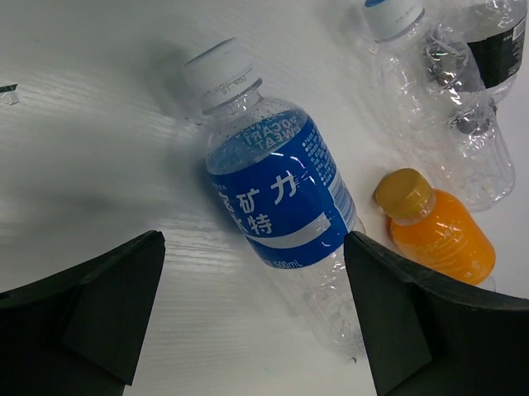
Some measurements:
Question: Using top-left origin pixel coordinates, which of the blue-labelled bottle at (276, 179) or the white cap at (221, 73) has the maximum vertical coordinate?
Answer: The blue-labelled bottle

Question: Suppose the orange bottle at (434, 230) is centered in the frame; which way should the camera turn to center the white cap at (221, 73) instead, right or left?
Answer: Left

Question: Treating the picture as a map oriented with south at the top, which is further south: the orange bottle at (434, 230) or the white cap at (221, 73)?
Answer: The white cap

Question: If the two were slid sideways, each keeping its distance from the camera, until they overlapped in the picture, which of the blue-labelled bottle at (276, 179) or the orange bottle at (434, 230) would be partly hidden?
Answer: The orange bottle

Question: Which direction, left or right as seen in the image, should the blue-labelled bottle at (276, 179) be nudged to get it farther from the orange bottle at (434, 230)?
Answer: Left

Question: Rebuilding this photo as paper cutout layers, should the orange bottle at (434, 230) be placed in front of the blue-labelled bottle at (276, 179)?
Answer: No

